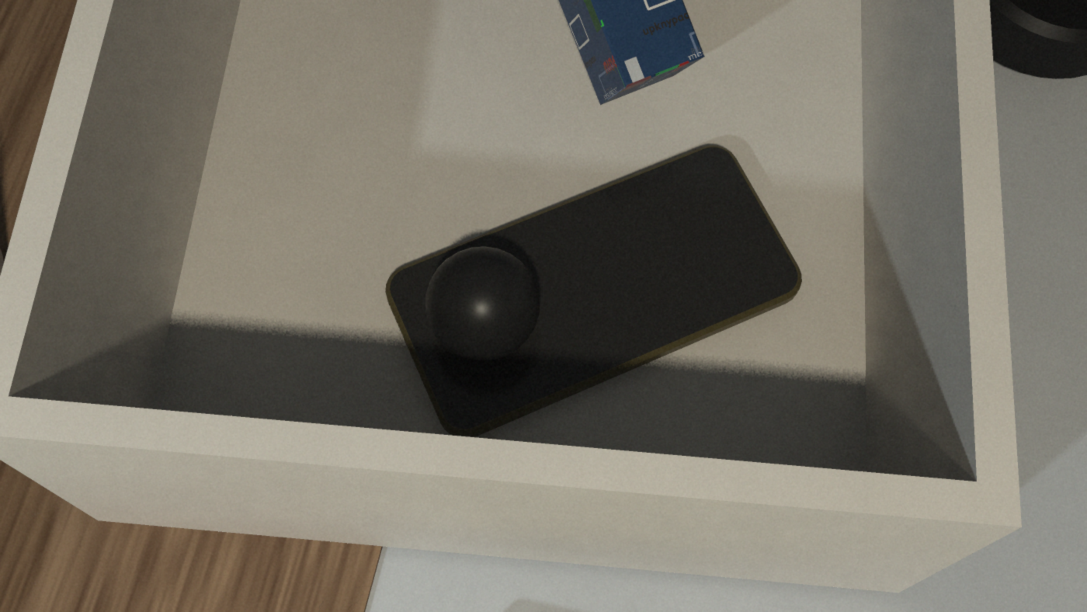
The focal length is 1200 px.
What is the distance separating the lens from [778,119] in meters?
0.52

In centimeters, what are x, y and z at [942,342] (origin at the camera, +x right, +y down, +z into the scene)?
(12.6, 1.1, 38.0)

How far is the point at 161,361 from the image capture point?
0.47 meters

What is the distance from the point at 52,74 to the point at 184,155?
0.09m

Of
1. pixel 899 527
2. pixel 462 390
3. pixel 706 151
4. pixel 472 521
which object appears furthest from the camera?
pixel 706 151

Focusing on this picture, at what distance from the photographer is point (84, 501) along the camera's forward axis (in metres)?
0.42

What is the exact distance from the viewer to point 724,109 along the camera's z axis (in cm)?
51.7

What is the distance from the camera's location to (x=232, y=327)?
0.48m

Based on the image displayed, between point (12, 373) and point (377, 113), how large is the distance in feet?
0.70

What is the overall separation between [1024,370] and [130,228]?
348 millimetres

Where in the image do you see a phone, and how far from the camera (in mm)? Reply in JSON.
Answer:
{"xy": [609, 286], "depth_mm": 477}

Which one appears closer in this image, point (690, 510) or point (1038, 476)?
point (690, 510)

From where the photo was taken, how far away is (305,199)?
499mm

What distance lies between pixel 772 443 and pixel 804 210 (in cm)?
10.2

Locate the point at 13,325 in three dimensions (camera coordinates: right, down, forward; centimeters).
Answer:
(-15.5, 0.6, 35.2)

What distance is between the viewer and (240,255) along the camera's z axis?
19.27 inches

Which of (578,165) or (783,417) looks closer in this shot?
(783,417)

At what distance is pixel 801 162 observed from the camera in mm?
508
